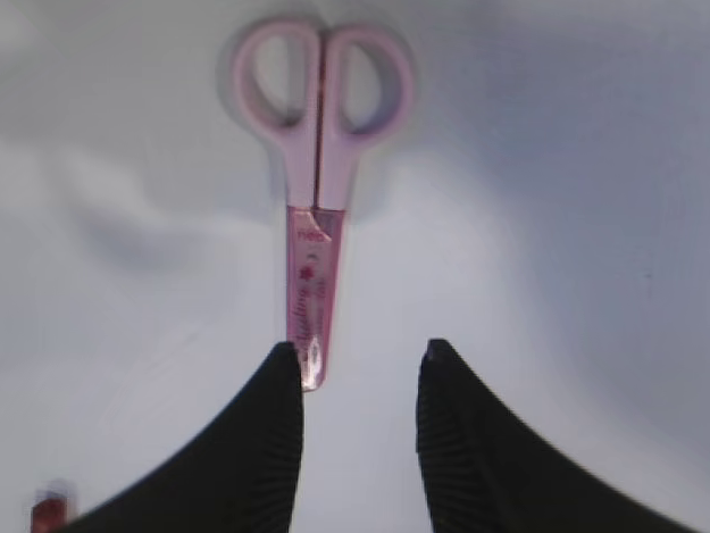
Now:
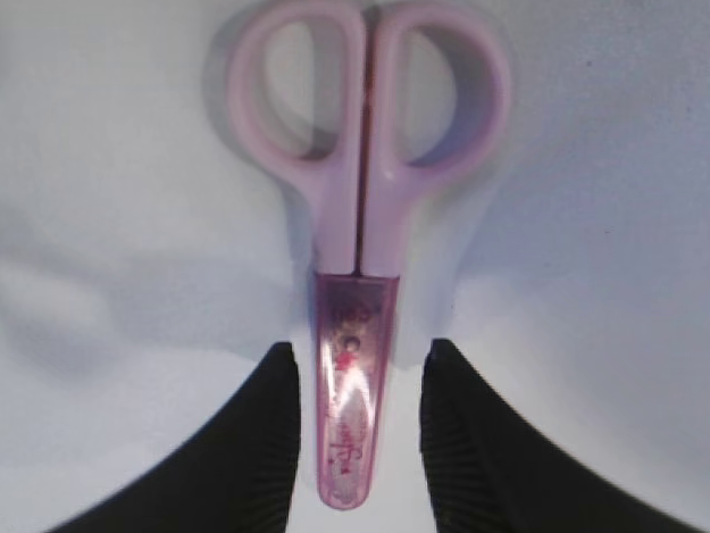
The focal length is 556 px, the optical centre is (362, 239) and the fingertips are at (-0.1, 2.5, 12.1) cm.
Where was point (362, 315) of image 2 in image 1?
[319, 237]
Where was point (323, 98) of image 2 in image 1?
[293, 87]
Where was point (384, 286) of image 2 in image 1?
[334, 216]
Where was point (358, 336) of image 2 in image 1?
[316, 253]
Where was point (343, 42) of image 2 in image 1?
[306, 50]
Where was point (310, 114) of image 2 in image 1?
[286, 97]
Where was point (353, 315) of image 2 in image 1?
[313, 237]
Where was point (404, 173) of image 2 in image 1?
[346, 137]
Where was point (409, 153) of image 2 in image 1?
[351, 126]
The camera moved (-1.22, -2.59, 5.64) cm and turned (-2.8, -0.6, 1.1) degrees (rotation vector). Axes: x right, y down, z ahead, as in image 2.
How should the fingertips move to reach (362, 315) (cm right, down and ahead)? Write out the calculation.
Match in image 1: (319, 237)
Lens distortion: small
Corrected for the turn = (319, 237) rotated by (2.8, 0.6, -1.1) degrees = (325, 211)
Shift in y = 211 − 315 = -104 px
Pixels from centre = 211 − 239 = -28 px
Depth = (focal length × move down − pixels from centre × move ahead) ÷ shift = (556 × (-2.59) − (-28) × 5.64) ÷ (-104) = (-1440.04 − (-157.92)) ÷ (-104) = -1282.12 ÷ (-104) = 12.3 cm
Right of the camera = (x − centre x) × depth ÷ focal length = (362 − 362) × 12.3 ÷ 556 = 0.0 cm
Down from the camera = (y − centre y) × depth ÷ focal length = (315 − 239) × 12.3 ÷ 556 = 1.7 cm
From the fingertips = (right, down, depth) − fingertips = (0.0, 1.7, 12.3) − (-0.1, 2.5, 12.1) = (0.1, -0.8, 0.2) cm
Between the fingers? maybe
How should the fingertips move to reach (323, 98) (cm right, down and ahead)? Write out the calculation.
Match in image 1: (293, 87)
Lens distortion: small
Corrected for the turn = (293, 87) rotated by (2.8, 0.6, -1.1) degrees = (295, 59)
Shift in y = 59 − 98 = -39 px
Pixels from centre = 59 − 239 = -180 px
Depth = (focal length × move down − pixels from centre × move ahead) ÷ shift = (556 × (-2.59) − (-180) × 5.64) ÷ (-39) = (-1440.04 − (-1015.2)) ÷ (-39) = -424.84 ÷ (-39) = 10.9 cm
Right of the camera = (x − centre x) × depth ÷ focal length = (323 − 362) × 10.9 ÷ 556 = -0.8 cm
Down from the camera = (y − centre y) × depth ÷ focal length = (98 − 239) × 10.9 ÷ 556 = -2.8 cm
From the fingertips = (right, down, depth) − fingertips = (-0.8, -2.8, 10.9) − (-0.1, 2.5, 12.1) = (-0.7, -5.3, -1.2) cm
Between the fingers? no
